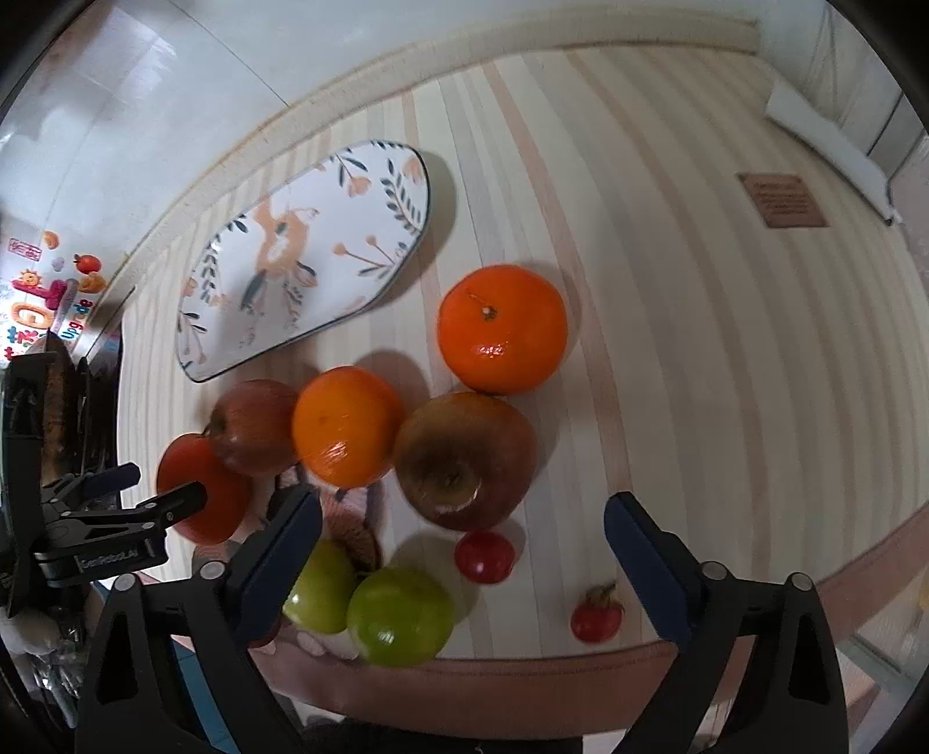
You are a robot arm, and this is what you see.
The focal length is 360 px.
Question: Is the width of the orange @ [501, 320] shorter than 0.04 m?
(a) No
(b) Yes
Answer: a

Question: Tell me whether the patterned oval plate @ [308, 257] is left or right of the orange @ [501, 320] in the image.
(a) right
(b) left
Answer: b

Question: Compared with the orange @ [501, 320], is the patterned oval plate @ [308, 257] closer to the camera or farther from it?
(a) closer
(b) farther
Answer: b

